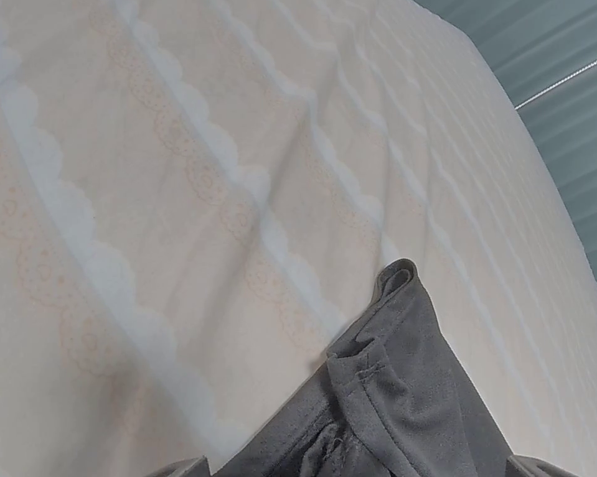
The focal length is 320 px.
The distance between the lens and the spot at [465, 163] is 0.36 metres.
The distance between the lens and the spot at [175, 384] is 0.11 metres.
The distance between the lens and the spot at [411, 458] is 0.13 metres.
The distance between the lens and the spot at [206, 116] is 0.17 metres.
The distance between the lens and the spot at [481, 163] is 0.41 metres.
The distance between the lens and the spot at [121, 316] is 0.11 metres.
